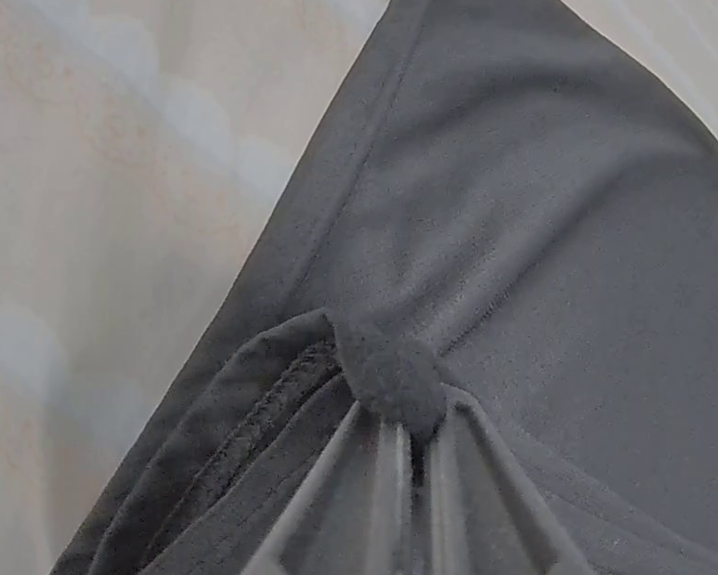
Which one is closer up, point (709, 475) or point (516, 302)?
A: point (516, 302)
B: point (709, 475)
A
What depth does the camera see point (36, 425) at?
A: 11.1 centimetres
B: 23.9 centimetres
A
Tell me how far into the scene point (634, 248) sits, measured from the camera.
A: 12.2 centimetres
B: 20.8 centimetres
B
Depth ordering question: point (17, 211) in front of point (270, 69) relative to the camera?
A: Yes
B: No
A
What depth does the camera see point (658, 476) at?
A: 18.6 centimetres
B: 35.2 centimetres
C: 5.2 centimetres
D: 9.8 centimetres
A
Now find how far point (516, 302) is from point (634, 248).
A: 4.4 centimetres
B: 8.2 centimetres
B
need distance point (36, 425) to point (17, 211)
A: 5.3 centimetres
B: 22.8 centimetres
C: 14.0 centimetres
D: 8.6 centimetres
A
